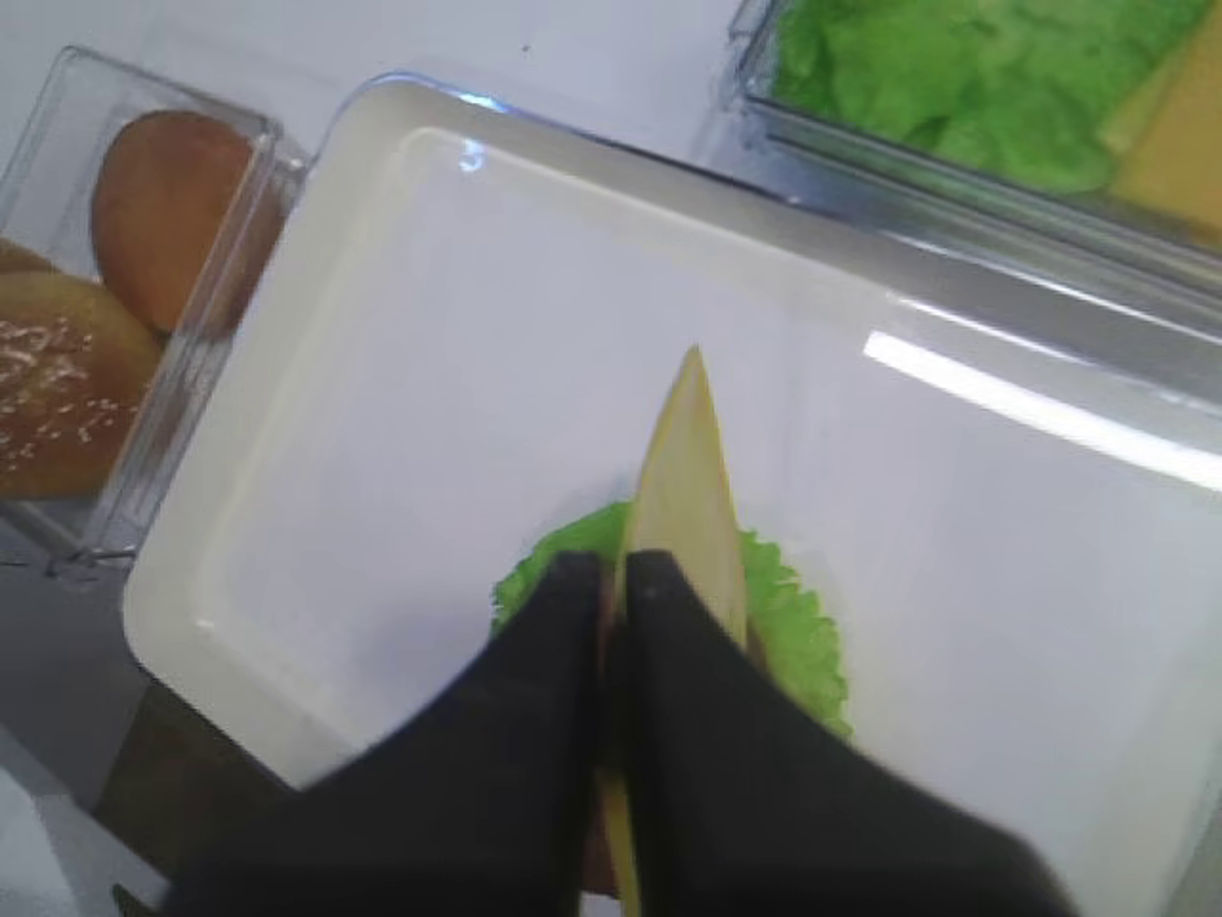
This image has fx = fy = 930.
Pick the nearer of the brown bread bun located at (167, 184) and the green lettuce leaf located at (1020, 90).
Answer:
green lettuce leaf
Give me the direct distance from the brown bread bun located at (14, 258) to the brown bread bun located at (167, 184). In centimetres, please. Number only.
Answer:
7.8
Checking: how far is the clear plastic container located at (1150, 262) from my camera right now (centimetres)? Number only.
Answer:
24.2
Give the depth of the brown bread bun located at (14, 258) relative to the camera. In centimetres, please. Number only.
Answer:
39.0
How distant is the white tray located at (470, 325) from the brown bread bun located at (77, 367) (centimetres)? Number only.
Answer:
15.6
